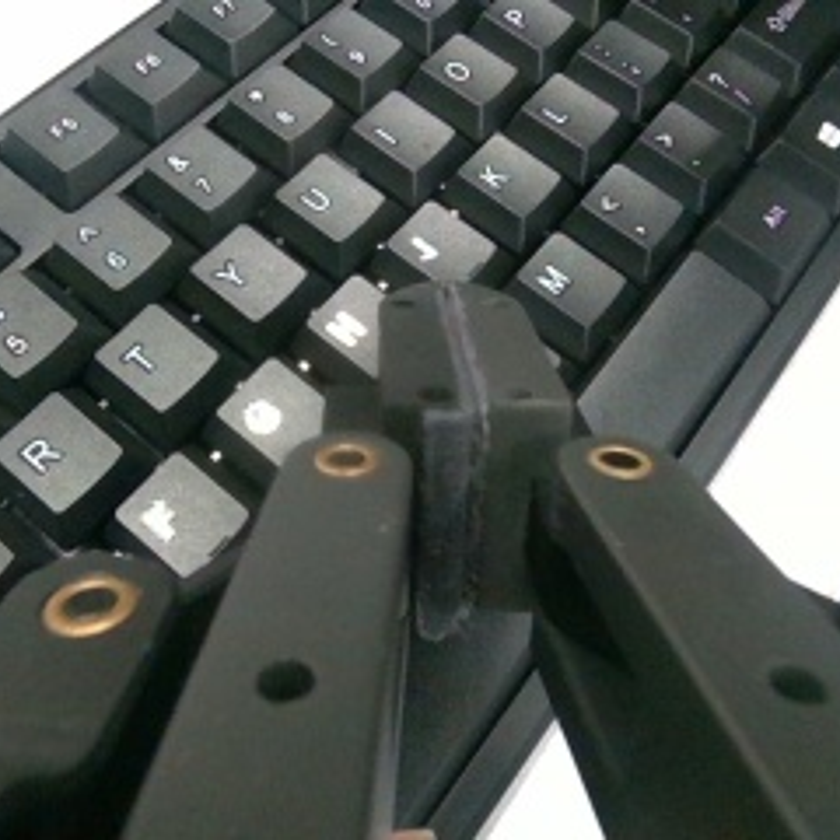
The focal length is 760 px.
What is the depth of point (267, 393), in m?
0.108
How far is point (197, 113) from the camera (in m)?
0.131
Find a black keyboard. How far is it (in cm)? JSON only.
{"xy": [8, 390], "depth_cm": 10.7}
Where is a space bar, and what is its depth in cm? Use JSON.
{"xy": [659, 379], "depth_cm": 11.6}
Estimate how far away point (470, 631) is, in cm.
9.8
